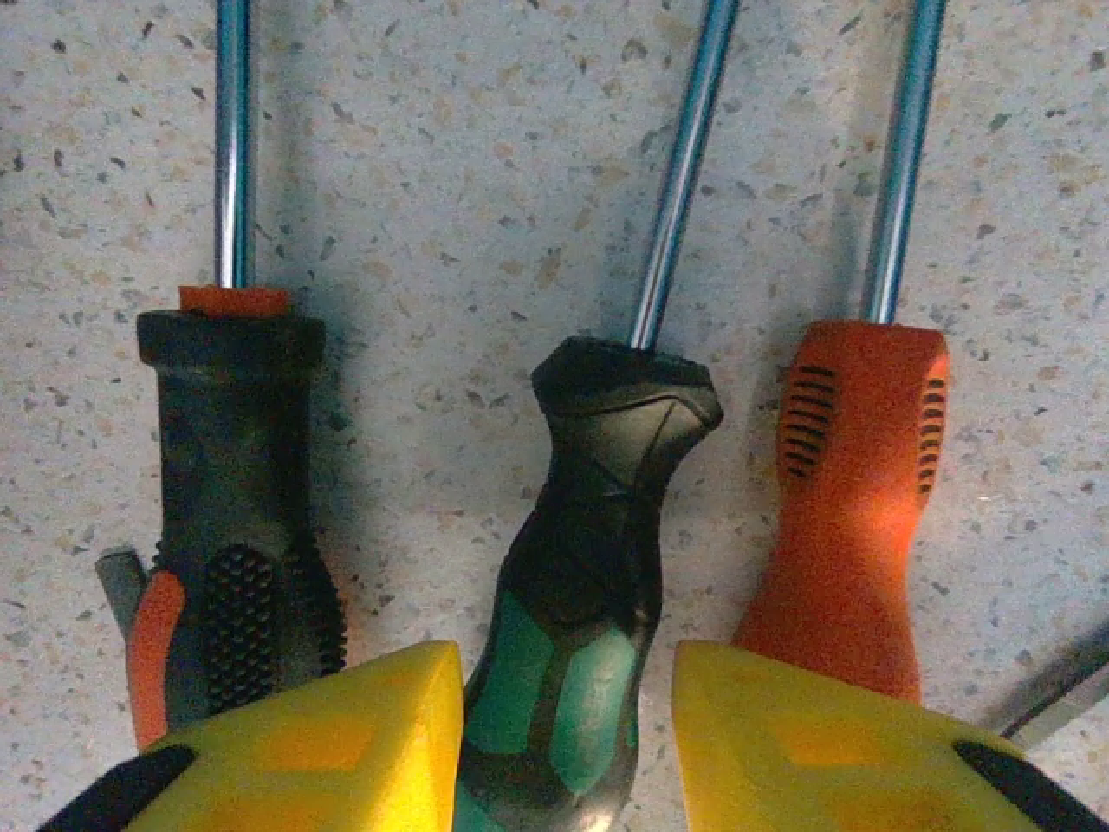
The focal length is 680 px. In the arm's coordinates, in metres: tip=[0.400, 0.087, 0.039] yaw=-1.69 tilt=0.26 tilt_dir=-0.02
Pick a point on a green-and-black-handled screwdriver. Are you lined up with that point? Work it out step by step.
Green-and-black-handled screwdriver: at (588, 572)
Spot straight below the gripper: (567, 675)
Offset right in the image ~ 0.003 m
Offset up in the image ~ 0.014 m
Image right, in the arm's axes = (cos(yaw), sin(yaw)) = (cos(-1.69), sin(-1.69)) = (-0.119, -0.993)
Image up, in the arm's axes = (-sin(yaw), cos(yaw)) = (0.993, -0.119)
Move = offset right * image right + offset up * image up = 0.003 * (-0.119, -0.993) + 0.014 * (0.993, -0.119) = (0.014, -0.005) m
Target = tip + move = (0.400, 0.087) + (0.014, -0.005) = (0.414, 0.082) m
Distance to move = sqrt(0.014**2 + (-0.005)**2) = 0.015 m
Lined up (within 0.02 m)? 0.015 < 0.02, so yes
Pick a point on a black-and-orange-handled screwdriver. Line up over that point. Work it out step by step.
Black-and-orange-handled screwdriver: at (227, 503)
Spot straight below the gripper: (567, 675)
Offset right in the image ~ -0.047 m
Offset up in the image ~ 0.024 m
Image right, in the arm's axes = (cos(yaw), sin(yaw)) = (cos(-1.69), sin(-1.69)) = (-0.119, -0.993)
Image up, in the arm's axes = (-sin(yaw), cos(yaw)) = (0.993, -0.119)
Move = offset right * image right + offset up * image up = -0.047 * (-0.119, -0.993) + 0.024 * (0.993, -0.119) = (0.029, 0.044) m
Target = tip + move = (0.400, 0.087) + (0.029, 0.044) = (0.429, 0.131) m
Distance to move = sqrt(0.029**2 + 0.044**2) = 0.053 m
Lined up already (within 0.02 m)? 0.053 >= 0.02, so no
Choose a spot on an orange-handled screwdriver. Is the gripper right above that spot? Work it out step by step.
Orange-handled screwdriver: at (849, 503)
Spot straight below the gripper: (567, 675)
Offset right in the image ~ 0.039 m
Offset up in the image ~ 0.023 m
Image right, in the arm's axes = (cos(yaw), sin(yaw)) = (cos(-1.69), sin(-1.69)) = (-0.119, -0.993)
Image up, in the arm's axes = (-sin(yaw), cos(yaw)) = (0.993, -0.119)
Move = offset right * image right + offset up * image up = 0.039 * (-0.119, -0.993) + 0.023 * (0.993, -0.119) = (0.018, -0.041) m
Target = tip + move = (0.400, 0.087) + (0.018, -0.041) = (0.418, 0.046) m
Distance to move = sqrt(0.018**2 + (-0.041)**2) = 0.045 m
Lined up (within 0.02 m)? 0.045 >= 0.02, so no
